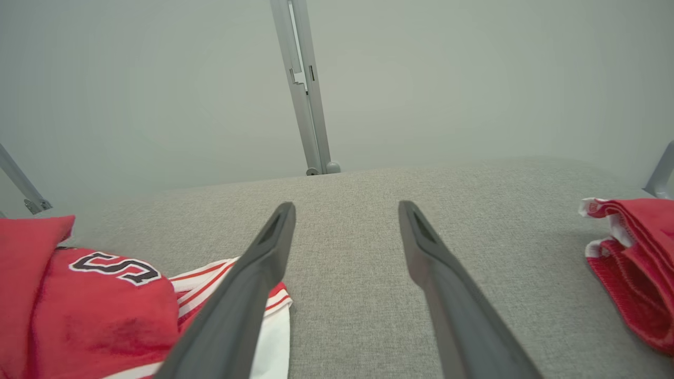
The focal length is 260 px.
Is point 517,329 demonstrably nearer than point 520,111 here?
Yes

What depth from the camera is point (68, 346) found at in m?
0.153

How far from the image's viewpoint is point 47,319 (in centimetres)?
15.9

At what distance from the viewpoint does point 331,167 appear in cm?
74.8

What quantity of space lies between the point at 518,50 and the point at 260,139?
65.1 cm

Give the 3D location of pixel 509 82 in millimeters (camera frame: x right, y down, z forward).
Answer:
(408, -251, 596)

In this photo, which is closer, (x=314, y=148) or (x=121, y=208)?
(x=121, y=208)

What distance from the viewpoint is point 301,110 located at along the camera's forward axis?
2.176ft

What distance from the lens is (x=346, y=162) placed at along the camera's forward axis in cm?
74.3

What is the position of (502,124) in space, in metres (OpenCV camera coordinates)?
(0.421, -0.166, 0.648)

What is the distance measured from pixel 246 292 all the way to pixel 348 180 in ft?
1.109

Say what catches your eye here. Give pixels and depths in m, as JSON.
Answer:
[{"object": "garment", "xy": [95, 310], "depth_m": 0.167}]

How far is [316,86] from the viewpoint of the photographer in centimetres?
63.7

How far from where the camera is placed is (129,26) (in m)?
0.576

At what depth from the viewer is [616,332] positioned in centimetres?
16.9

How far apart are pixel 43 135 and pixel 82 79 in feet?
0.864

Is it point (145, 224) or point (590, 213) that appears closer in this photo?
point (590, 213)

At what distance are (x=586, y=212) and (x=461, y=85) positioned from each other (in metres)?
0.474
